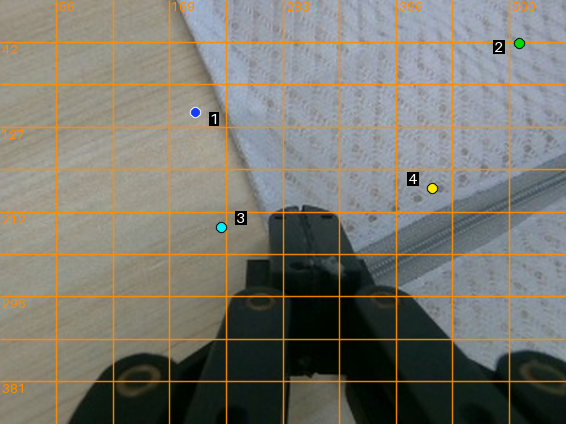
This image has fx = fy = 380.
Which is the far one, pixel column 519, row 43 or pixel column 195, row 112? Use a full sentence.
Between pixel column 195, row 112 and pixel column 519, row 43, the one that lies farther from the camera is pixel column 519, row 43.

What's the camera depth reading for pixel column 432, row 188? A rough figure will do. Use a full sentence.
In this image, the depth of pixel column 432, row 188 is roughly 131 millimetres.

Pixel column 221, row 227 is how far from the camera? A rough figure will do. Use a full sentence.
From the viewpoint of this photo, pixel column 221, row 227 is 114 millimetres away.

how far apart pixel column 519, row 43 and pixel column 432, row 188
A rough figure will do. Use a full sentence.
Pixel column 519, row 43 and pixel column 432, row 188 are 68 millimetres apart.

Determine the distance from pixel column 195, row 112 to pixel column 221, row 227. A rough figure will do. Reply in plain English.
Straight-line distance, pixel column 195, row 112 to pixel column 221, row 227: 36 millimetres.

